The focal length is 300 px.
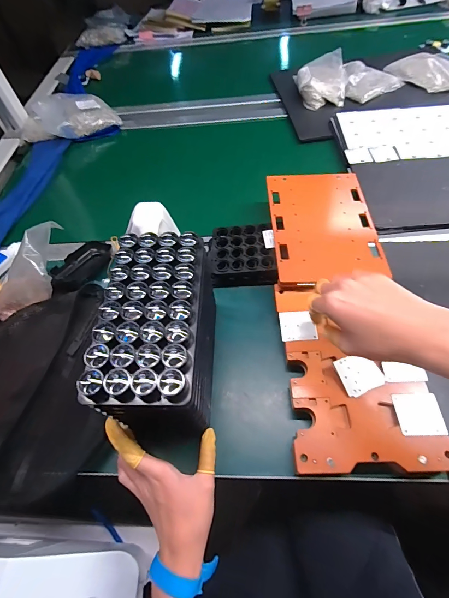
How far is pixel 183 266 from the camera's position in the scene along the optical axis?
0.325m

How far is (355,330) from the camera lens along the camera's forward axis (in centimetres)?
27.8

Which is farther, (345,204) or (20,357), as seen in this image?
(345,204)

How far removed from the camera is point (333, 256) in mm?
453

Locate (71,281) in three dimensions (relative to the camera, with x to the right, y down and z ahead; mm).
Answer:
(-259, -29, 515)

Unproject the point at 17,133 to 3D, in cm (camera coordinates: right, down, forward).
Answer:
(-57.8, -46.1, 84.8)

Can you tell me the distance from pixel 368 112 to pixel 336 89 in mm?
113

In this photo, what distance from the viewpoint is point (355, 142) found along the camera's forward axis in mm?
647

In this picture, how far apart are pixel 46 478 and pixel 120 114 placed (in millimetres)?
839

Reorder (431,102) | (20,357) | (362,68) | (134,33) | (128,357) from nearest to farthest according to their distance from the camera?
(128,357)
(20,357)
(431,102)
(362,68)
(134,33)

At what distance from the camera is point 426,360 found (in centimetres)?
24.6

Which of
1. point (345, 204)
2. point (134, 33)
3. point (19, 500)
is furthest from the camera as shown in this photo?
point (134, 33)

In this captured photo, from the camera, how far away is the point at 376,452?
1.095 feet

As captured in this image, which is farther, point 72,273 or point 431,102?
point 431,102

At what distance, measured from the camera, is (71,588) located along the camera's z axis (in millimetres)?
373

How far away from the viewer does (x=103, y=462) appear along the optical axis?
37.7cm

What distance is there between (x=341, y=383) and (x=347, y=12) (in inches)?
52.01

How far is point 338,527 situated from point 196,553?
0.769 ft

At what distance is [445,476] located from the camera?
34.1 cm

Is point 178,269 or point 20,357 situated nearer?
point 178,269

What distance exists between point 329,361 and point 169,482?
0.236 meters

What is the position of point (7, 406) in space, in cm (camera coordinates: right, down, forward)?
(-27.6, 13.7, 38.7)

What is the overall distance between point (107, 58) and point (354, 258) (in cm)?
118.7
